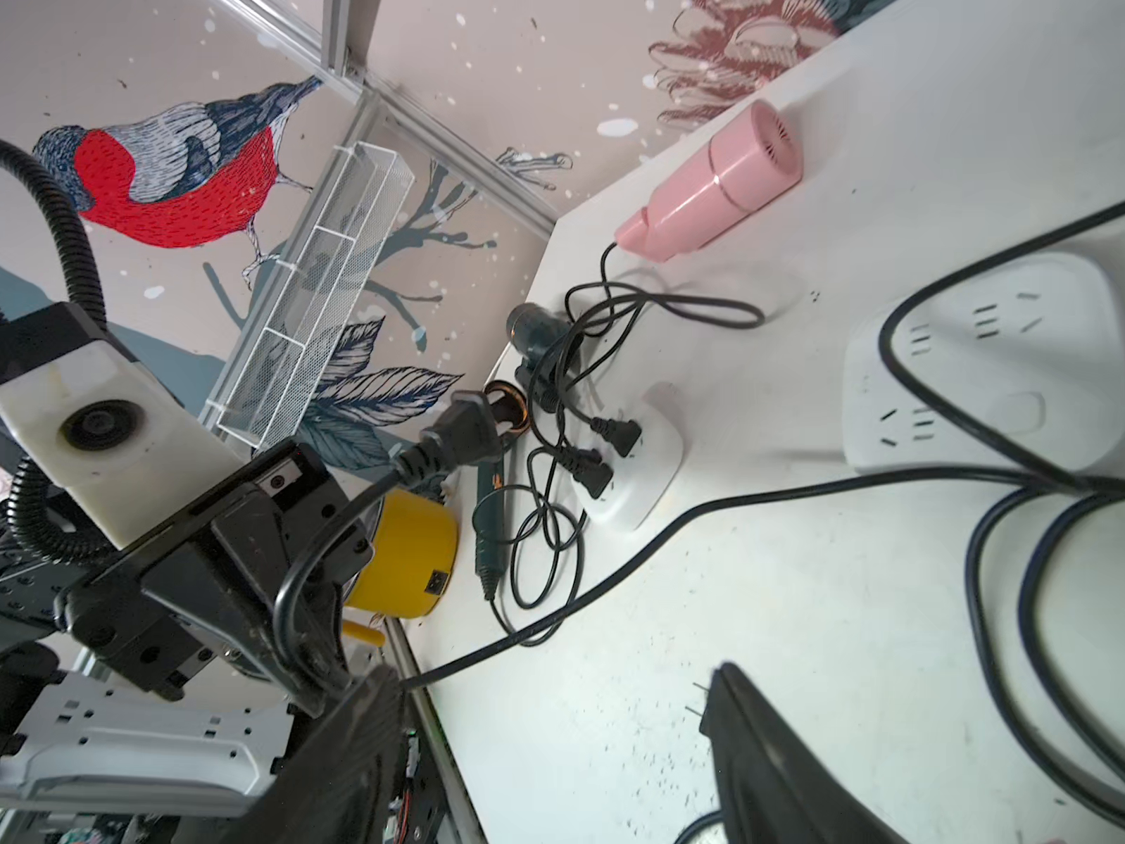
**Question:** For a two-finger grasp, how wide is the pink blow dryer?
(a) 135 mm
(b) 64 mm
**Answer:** (b)

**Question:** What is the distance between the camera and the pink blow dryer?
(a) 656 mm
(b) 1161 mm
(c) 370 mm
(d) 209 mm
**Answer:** (c)

